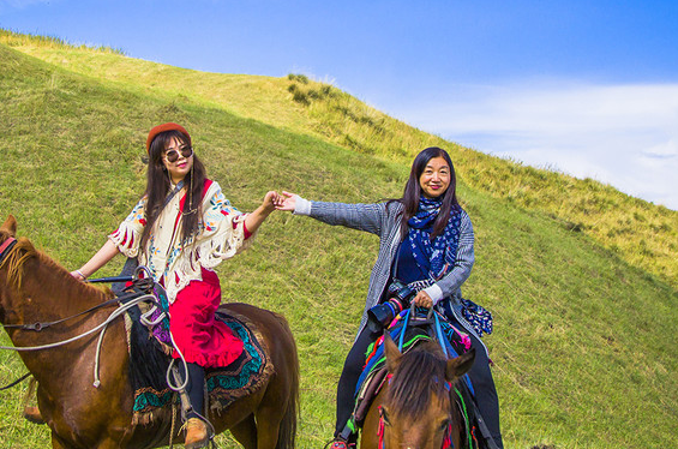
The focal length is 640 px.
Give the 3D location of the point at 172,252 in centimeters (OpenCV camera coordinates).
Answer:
(-108, 18, 408)

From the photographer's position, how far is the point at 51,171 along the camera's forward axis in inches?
525

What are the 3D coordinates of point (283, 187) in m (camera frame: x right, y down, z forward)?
(-1.32, -0.87, 15.05)

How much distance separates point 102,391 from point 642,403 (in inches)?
463

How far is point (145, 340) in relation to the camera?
12.6ft

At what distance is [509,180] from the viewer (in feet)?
84.5

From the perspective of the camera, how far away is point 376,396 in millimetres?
3932

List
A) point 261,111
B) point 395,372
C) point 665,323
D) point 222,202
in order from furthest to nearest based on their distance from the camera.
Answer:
point 261,111 > point 665,323 > point 222,202 > point 395,372

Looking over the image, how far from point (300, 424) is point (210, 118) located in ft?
40.8

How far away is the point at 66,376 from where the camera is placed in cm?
362

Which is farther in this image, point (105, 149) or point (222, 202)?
point (105, 149)

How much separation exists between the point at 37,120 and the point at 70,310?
12906mm

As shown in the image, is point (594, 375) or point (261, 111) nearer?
point (594, 375)

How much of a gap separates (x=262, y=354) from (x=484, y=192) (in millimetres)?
19186

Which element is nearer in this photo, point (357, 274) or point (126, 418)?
point (126, 418)

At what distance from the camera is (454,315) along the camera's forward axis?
4441 millimetres

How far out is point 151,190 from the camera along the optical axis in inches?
162

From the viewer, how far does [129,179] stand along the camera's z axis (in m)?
13.7

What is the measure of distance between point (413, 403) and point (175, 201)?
2019 mm

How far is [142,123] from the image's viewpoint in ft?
52.6

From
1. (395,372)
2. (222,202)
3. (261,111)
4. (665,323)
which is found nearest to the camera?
(395,372)

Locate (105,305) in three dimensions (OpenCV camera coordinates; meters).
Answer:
(-1.43, 0.50, 3.82)

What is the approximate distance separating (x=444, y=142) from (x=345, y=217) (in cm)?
2356
